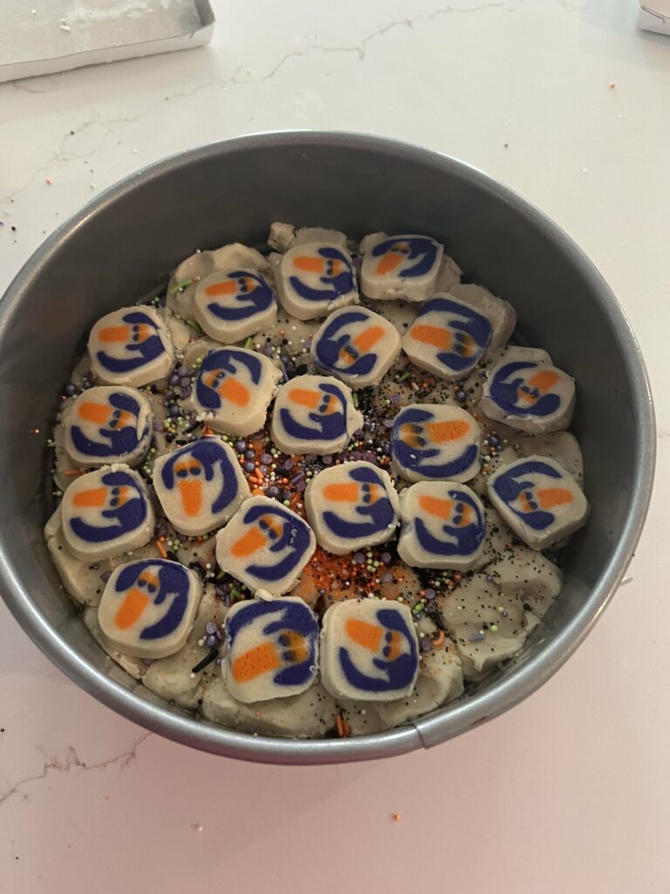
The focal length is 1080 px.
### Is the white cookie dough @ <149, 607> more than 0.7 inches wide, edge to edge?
Yep.

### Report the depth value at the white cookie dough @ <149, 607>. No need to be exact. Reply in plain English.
The camera is 15 inches from the white cookie dough @ <149, 607>.

